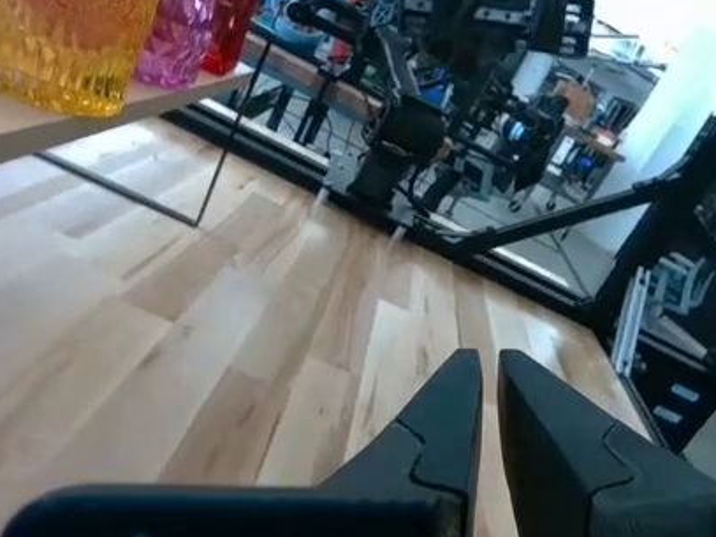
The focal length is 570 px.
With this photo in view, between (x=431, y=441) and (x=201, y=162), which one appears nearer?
(x=431, y=441)

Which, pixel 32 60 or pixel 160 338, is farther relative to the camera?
pixel 160 338

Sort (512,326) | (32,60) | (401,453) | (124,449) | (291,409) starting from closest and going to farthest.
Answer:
(401,453)
(32,60)
(124,449)
(291,409)
(512,326)

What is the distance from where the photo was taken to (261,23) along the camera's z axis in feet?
6.036

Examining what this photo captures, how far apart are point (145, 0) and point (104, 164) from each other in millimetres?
357

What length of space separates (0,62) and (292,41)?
1.738 m

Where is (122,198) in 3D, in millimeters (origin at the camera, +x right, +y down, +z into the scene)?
(-196, -59, 515)

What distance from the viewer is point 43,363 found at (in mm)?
321

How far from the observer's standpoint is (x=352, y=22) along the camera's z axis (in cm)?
178.0

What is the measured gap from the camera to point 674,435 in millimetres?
806

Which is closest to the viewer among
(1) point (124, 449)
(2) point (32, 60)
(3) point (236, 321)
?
(2) point (32, 60)

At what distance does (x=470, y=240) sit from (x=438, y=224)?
52 millimetres

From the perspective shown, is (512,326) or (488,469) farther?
(512,326)

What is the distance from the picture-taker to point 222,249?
0.512 meters

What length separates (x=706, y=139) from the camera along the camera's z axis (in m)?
0.664

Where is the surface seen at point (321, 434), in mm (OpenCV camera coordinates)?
(-22, 103, 359)

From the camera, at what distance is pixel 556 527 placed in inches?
2.65

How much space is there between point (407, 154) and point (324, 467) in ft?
1.548

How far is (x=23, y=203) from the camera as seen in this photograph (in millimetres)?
445

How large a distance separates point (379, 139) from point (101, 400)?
479 mm

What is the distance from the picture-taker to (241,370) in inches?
14.97

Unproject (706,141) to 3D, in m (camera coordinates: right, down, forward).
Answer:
(0.439, -0.161, 0.663)

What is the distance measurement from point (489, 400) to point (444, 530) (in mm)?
67
